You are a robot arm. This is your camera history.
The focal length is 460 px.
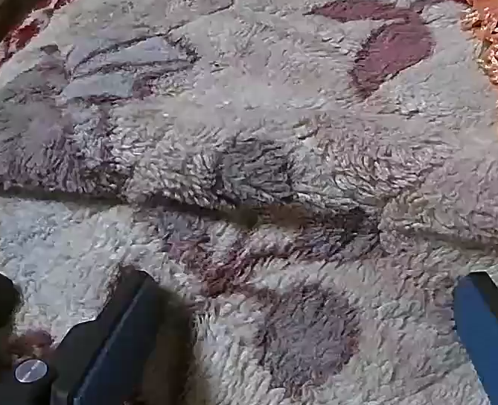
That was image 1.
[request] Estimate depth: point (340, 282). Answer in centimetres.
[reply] It's roughly 11 cm from the lens.
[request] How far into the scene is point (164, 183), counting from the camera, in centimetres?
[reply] I'd estimate 13 cm.
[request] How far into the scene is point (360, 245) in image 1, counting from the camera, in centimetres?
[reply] Maybe 12 cm.
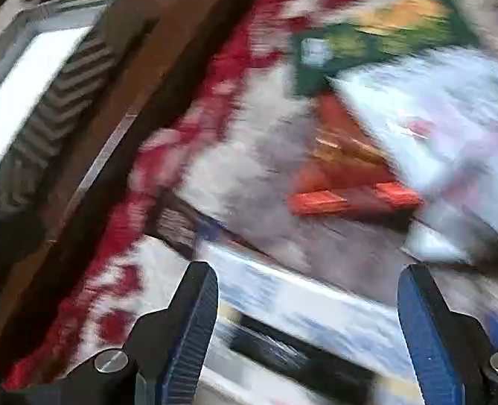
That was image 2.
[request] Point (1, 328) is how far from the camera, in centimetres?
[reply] I'd say 26 cm.
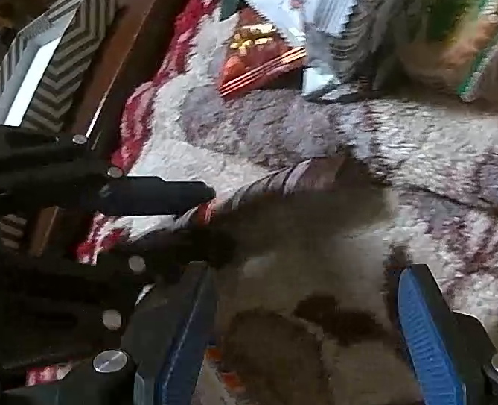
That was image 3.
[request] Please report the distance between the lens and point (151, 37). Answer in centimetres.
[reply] Depth: 34 cm.
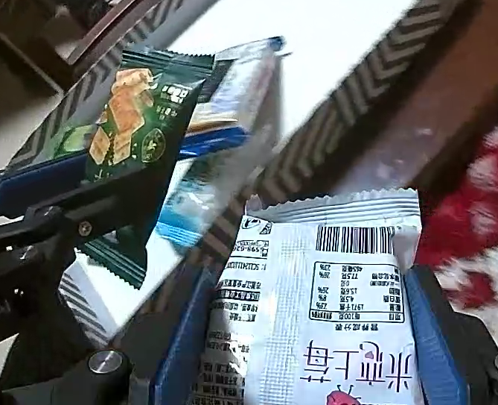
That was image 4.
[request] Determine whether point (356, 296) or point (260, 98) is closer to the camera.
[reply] That's point (356, 296).
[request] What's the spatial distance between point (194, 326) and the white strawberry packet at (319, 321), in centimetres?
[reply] Just about 3 cm.
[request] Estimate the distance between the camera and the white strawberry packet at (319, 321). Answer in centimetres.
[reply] I'd say 11 cm.
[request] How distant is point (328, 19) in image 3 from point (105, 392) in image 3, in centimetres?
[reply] roughly 12 cm
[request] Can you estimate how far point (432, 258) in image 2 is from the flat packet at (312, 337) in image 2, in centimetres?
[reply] Somewhere around 5 cm.
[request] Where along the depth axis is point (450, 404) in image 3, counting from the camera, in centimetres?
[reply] About 7 cm.
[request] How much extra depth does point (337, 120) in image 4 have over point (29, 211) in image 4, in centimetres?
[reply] 11 cm.
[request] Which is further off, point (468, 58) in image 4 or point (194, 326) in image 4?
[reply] Point (468, 58) in image 4 sits farther back.
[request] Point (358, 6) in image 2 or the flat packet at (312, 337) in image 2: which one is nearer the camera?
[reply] That would be the flat packet at (312, 337) in image 2.
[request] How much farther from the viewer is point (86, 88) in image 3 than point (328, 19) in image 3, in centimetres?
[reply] 22 cm more distance.
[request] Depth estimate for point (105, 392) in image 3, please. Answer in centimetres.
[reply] Roughly 7 cm.
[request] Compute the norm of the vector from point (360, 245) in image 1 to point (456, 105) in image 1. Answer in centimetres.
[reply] Looks like 6 cm.
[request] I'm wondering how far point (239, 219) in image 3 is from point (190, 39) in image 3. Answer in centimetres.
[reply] I'd say 16 cm.
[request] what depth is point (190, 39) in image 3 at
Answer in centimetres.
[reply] Its depth is about 30 cm.
